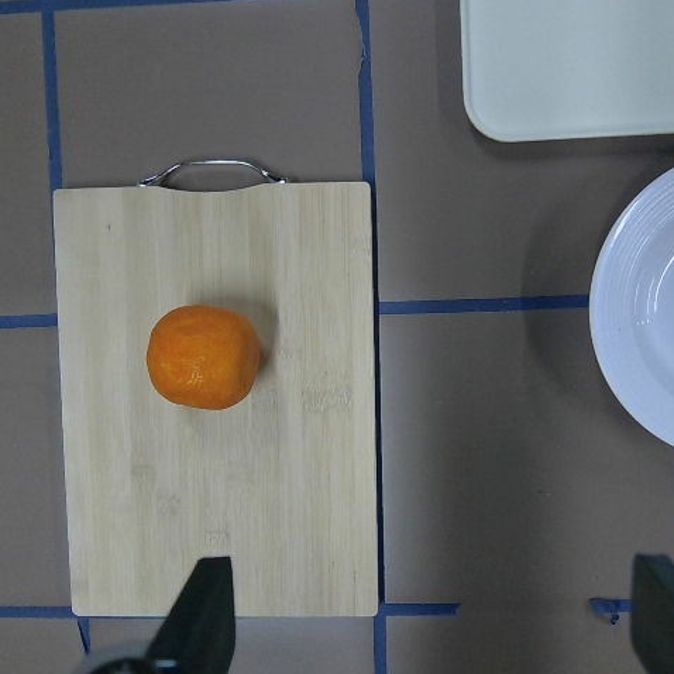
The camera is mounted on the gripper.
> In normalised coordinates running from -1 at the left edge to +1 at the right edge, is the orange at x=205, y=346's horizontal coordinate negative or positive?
negative
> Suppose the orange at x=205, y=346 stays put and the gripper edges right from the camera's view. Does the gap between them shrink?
no
